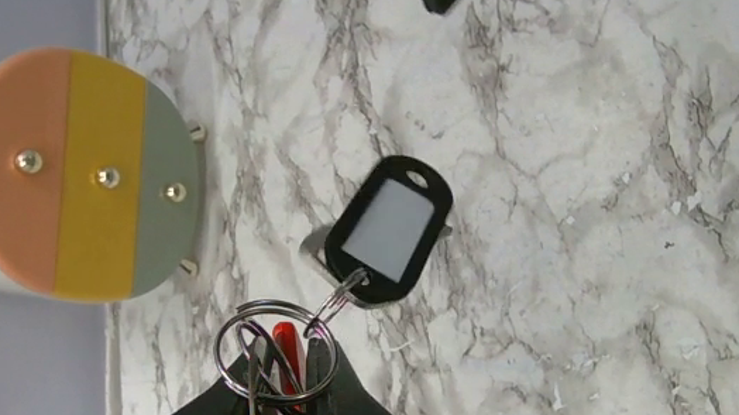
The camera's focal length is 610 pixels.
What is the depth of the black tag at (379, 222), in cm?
14.6
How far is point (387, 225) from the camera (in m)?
0.14
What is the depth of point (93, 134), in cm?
55.7
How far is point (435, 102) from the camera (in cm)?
51.3
